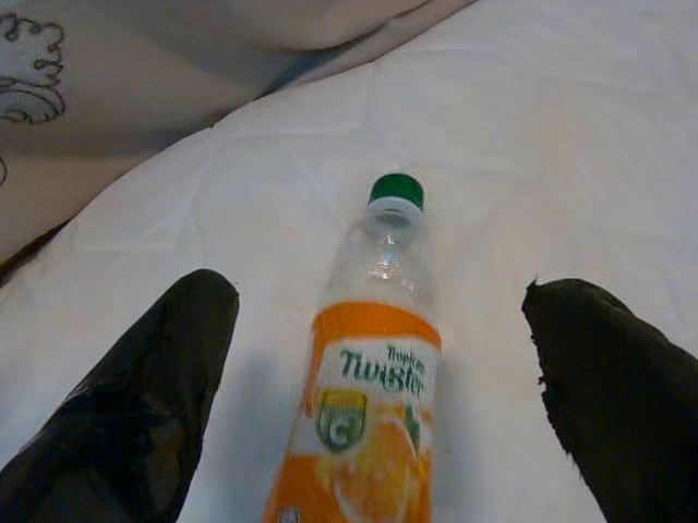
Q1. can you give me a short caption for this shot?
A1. gripper reaching for a plastic bottle on white fabric

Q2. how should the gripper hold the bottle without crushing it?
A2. grip the sides gently, thin plastic dents easily

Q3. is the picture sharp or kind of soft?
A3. it's a bit soft and grainy, with fairly dim lighting.

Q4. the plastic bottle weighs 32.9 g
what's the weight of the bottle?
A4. the bottle weighs 32.9 g.

Q5. What's the camera's distance to the orange juice bottle located at (372, 420)?
A5. Around 15.9 centimeters

